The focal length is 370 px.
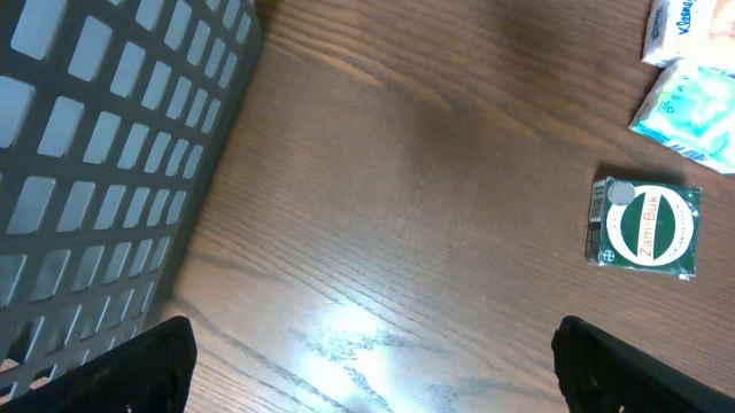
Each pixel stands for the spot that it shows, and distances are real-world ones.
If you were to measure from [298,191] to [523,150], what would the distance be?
0.18m

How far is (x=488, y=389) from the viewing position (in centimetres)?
28.7

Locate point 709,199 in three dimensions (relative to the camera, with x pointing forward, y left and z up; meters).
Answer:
(0.274, -0.252, 0.006)

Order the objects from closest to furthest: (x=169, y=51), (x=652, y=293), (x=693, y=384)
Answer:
(x=693, y=384), (x=169, y=51), (x=652, y=293)

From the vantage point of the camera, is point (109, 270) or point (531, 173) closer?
point (109, 270)

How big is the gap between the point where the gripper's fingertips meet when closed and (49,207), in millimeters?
161

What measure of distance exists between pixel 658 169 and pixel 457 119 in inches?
6.10

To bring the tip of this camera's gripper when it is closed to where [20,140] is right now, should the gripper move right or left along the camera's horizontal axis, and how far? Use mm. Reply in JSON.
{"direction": "left", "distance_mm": 134}

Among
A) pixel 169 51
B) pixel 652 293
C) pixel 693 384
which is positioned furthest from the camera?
pixel 652 293

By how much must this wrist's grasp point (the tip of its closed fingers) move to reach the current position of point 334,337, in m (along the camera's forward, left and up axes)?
(0.209, 0.028, -0.073)

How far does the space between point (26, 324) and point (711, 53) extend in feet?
1.42

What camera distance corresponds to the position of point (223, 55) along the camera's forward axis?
26.0 cm

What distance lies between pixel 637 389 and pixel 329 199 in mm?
261

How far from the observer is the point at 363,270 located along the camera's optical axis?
0.998ft

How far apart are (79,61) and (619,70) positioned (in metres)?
0.34

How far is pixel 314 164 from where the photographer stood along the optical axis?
12.39 inches

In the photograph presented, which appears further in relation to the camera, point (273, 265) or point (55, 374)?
point (273, 265)

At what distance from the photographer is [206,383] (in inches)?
12.50

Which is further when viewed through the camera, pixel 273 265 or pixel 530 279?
pixel 273 265

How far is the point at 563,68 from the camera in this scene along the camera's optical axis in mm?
292

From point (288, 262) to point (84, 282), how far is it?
142 mm

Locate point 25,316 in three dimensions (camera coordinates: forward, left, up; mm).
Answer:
(171, 159, -50)

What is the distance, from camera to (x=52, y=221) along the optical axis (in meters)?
0.17

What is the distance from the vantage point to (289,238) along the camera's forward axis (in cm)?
31.4

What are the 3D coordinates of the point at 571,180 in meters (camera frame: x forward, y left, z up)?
(0.287, -0.156, 0.021)

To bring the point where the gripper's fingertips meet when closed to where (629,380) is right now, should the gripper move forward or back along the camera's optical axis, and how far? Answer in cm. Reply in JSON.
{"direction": "back", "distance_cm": 2.7}

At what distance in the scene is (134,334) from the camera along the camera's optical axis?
0.28 m
